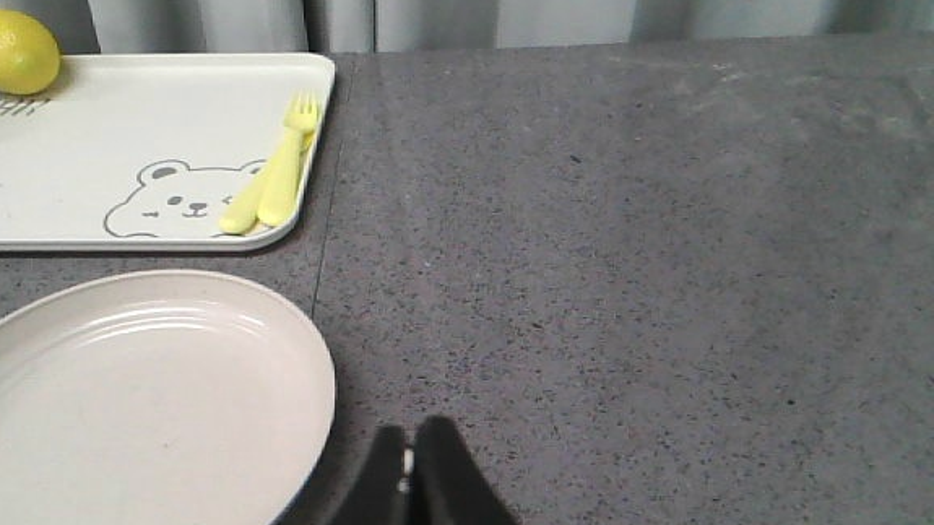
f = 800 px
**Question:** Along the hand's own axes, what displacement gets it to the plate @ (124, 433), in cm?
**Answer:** 14.0 left, then 13.8 down, then 23.0 forward

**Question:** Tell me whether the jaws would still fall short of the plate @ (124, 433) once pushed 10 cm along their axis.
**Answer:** Yes.

